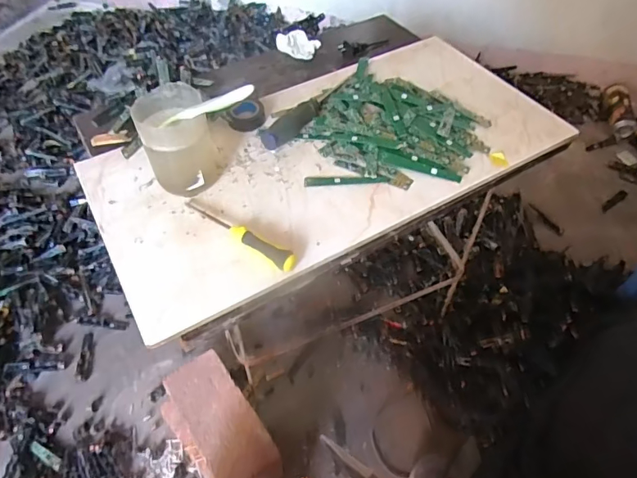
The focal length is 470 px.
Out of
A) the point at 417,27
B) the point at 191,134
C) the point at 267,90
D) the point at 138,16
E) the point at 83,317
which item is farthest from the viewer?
the point at 138,16

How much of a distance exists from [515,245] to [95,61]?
4.195 feet

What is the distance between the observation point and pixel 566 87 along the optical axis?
1235 millimetres

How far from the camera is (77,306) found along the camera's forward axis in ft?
3.062

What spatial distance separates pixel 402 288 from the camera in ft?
3.167

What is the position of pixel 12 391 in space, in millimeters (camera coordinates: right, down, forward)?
(-540, 270, 829)

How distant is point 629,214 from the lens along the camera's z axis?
104.1 cm

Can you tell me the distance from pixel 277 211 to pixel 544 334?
52.2cm

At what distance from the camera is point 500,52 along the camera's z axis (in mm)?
1296

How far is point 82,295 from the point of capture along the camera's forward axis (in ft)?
3.105

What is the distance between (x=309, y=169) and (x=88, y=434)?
598 mm

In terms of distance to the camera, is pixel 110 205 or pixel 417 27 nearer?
pixel 110 205

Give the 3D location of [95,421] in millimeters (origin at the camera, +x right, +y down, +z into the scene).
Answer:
(-384, 313, 807)

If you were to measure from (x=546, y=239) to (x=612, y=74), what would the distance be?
0.541m

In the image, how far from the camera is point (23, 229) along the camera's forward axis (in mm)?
1023

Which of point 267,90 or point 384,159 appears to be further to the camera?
point 267,90

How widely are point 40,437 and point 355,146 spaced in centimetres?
70.2

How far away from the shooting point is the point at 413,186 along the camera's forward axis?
1.827ft

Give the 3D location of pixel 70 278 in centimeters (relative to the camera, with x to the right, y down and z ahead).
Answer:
(-50.6, 8.1, 95.9)

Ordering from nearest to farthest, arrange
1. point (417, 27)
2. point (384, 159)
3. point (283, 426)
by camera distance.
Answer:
point (384, 159), point (283, 426), point (417, 27)

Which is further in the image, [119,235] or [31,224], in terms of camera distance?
[31,224]

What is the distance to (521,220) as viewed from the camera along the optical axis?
41.40 inches

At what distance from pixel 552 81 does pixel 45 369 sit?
1357 mm
